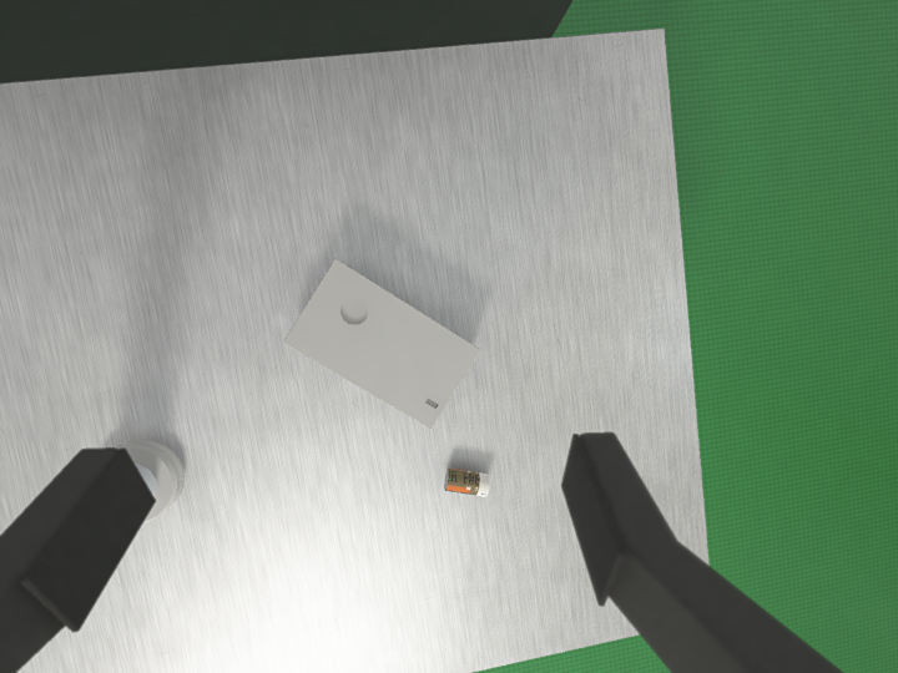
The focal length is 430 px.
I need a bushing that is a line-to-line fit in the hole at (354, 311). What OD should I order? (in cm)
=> About 2.8 cm
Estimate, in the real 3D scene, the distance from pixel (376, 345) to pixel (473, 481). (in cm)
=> About 19.8 cm
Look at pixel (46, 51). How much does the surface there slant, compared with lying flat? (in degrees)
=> About 90°
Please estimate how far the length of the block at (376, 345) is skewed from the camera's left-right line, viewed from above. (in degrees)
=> About 32°
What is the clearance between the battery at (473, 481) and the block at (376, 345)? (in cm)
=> About 6.4 cm
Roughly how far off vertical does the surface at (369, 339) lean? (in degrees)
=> About 90°
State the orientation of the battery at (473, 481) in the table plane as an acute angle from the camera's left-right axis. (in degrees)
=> About 11°
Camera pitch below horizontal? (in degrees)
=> About 82°
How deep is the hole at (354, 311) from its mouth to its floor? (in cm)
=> About 0.4 cm
